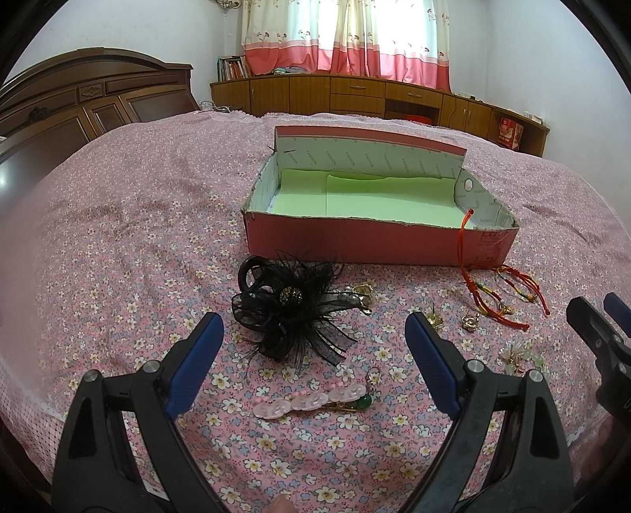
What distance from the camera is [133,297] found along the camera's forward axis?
0.563ft

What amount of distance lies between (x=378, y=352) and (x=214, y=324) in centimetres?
10.8

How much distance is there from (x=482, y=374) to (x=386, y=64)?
276.6 centimetres

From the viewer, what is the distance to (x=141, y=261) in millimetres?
207

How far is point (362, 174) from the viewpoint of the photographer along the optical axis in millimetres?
314

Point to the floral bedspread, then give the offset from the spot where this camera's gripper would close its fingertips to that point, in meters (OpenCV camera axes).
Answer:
(138,236), offset (-0.212, -0.053, 0.112)

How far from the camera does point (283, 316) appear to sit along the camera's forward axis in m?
0.14

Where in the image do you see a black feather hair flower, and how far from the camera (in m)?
[284,312], 0.142 m

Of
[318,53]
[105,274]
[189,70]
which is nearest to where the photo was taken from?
[105,274]

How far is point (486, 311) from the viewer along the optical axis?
160mm

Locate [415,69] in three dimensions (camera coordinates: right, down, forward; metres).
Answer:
(1.101, -1.931, 1.838)

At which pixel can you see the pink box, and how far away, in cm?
[375,244], 19.2 cm

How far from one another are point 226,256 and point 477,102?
2.63m

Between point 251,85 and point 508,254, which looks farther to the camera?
point 251,85

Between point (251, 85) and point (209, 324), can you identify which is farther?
point (251, 85)

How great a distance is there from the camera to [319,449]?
10.0 cm

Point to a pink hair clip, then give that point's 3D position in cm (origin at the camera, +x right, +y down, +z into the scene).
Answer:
[316, 403], at (0.3, 8.8, 12.2)

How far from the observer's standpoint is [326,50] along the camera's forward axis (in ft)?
6.04

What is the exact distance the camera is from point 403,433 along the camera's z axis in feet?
0.34

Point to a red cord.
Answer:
(462, 244)

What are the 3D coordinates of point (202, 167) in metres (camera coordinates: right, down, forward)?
(-0.209, -0.161, 0.411)

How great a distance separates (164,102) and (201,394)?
5.322 ft
